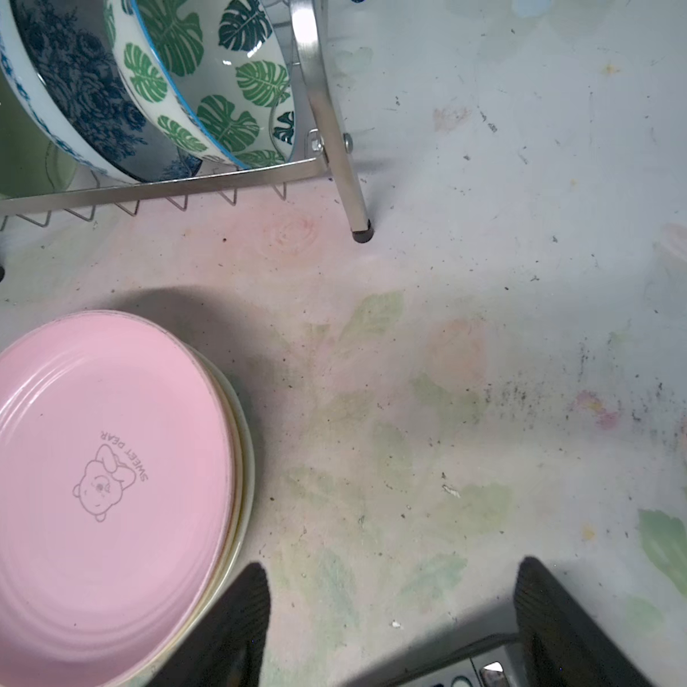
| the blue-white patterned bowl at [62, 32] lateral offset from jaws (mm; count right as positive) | -187 |
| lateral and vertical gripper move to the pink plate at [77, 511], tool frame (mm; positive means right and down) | [-196, 104] |
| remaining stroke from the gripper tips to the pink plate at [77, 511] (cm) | 12.0 |
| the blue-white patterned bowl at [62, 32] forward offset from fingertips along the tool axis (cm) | 22.4 |
